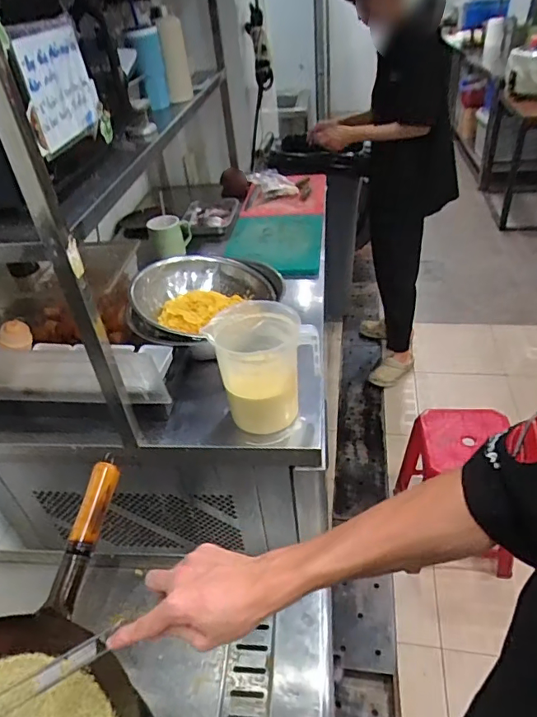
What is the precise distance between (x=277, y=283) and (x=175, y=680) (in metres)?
0.858

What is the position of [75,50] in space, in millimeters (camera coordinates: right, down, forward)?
(-319, -508, 807)

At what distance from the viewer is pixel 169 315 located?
3.766 feet

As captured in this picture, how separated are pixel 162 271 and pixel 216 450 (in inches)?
18.86

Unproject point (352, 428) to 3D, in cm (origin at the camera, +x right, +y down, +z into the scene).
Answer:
(33.6, 28.1, 194.7)

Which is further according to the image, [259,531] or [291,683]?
[259,531]

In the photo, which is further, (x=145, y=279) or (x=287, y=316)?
(x=145, y=279)

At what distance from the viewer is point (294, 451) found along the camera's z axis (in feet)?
2.992

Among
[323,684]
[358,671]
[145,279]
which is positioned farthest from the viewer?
[358,671]

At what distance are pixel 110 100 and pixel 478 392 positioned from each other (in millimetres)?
1722

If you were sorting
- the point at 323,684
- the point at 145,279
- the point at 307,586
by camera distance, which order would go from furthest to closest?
the point at 145,279, the point at 323,684, the point at 307,586

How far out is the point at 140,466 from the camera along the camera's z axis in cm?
97.9

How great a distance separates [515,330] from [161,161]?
1732 millimetres

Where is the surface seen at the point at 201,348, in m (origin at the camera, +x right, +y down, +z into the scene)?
(-0.145, -0.022, 1.057)

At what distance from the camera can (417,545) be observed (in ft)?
1.447

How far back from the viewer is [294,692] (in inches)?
24.90

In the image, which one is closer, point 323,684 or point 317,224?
point 323,684

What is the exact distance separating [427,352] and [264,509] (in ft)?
4.782

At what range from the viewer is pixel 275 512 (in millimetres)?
1041

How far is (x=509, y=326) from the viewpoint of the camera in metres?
2.319

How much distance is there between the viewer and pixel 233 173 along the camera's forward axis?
171.9 cm

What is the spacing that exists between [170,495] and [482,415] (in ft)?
2.927

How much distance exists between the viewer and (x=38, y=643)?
2.030ft
